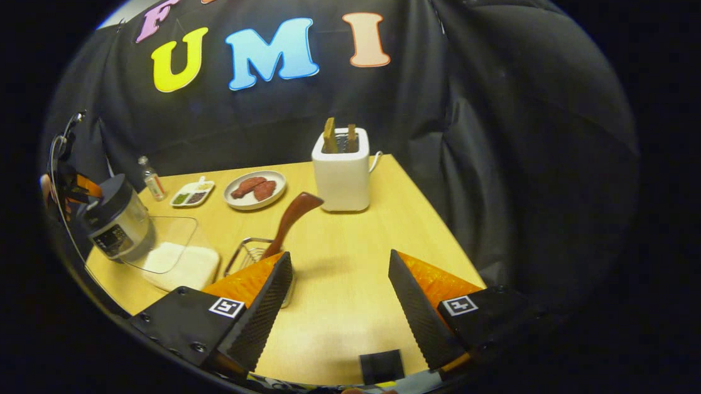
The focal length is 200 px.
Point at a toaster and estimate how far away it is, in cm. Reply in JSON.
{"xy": [342, 178], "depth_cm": 43.0}
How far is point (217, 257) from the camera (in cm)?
32.7
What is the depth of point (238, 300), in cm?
7.1
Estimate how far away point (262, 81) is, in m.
0.65
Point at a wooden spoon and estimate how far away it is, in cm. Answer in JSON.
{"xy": [290, 218], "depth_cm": 25.0}
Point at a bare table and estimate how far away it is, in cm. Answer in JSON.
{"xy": [350, 294], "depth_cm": 26.7}
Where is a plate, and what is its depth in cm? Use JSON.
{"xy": [255, 189], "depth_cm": 57.8}
